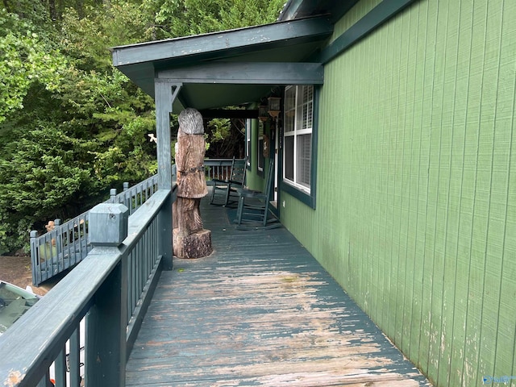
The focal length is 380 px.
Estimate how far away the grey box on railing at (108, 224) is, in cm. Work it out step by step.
Opposite edges: (108, 202), (108, 246)
Actual span ≈ 17.1 cm
Span in the image = 246 - 202 = 44 px
Distance = focal length · actual span / span in the image = 380 · 17.1 / 44 = 147.7 cm
